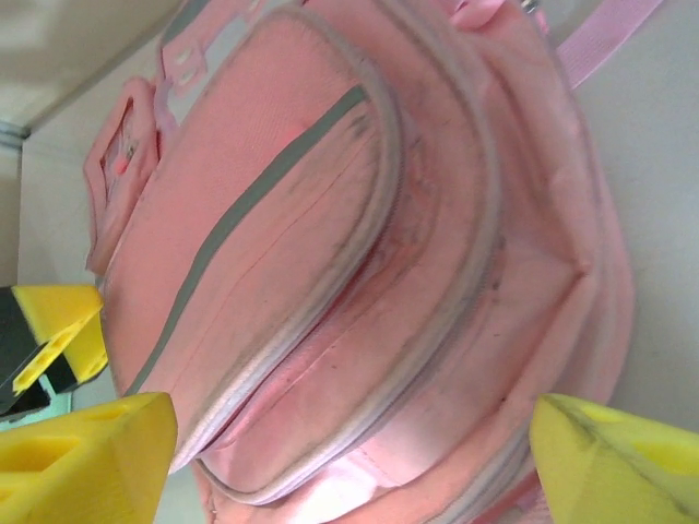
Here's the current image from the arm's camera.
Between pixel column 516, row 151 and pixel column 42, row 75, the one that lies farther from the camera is pixel column 42, row 75.
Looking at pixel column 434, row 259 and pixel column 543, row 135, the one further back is pixel column 543, row 135.
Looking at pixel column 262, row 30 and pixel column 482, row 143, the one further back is pixel column 262, row 30.
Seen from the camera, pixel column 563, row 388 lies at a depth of 0.16 m.
